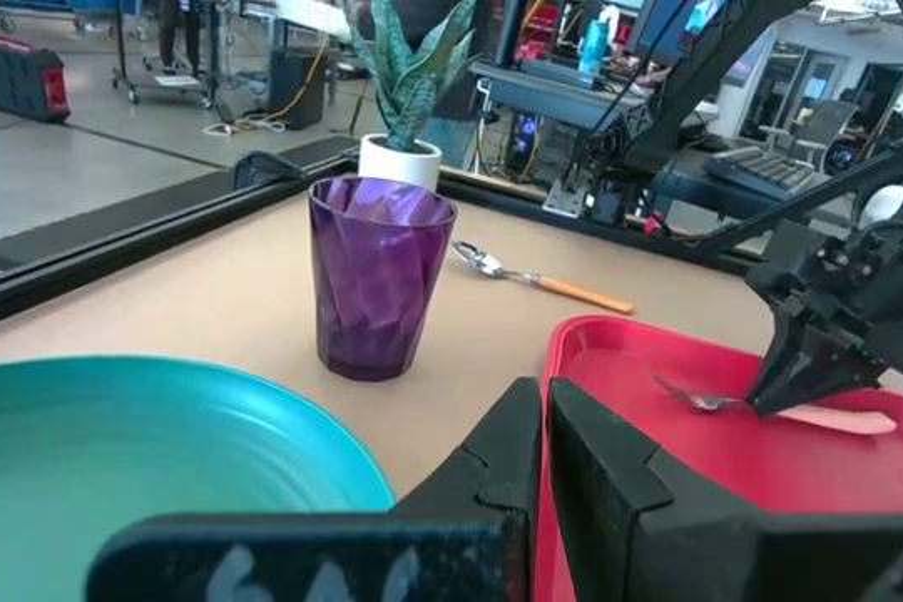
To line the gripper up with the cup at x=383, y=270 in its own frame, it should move 7.9 centimetres to the left and 3.7 centimetres down.
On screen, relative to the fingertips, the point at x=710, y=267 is higher.
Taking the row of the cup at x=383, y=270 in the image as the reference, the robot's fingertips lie below it.
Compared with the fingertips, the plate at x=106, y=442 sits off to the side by 20.1 centimetres to the left.
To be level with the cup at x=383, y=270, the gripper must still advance 22.1 centimetres.
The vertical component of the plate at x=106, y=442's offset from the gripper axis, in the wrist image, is 9.7 centimetres down.
